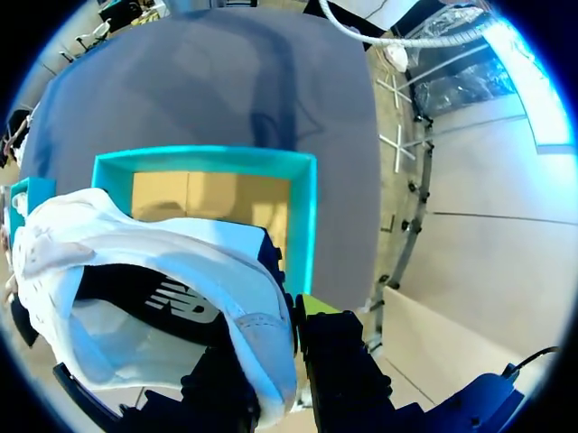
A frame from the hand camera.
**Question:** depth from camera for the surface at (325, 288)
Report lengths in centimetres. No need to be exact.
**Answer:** 43

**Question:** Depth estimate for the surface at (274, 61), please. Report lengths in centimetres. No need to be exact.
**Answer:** 37

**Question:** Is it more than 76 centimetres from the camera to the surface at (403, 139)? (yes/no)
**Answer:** Yes.

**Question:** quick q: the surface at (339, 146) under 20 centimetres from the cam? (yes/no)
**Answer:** No.

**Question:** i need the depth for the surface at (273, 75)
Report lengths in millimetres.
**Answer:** 370

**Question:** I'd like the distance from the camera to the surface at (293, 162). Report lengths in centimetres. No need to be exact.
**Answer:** 28

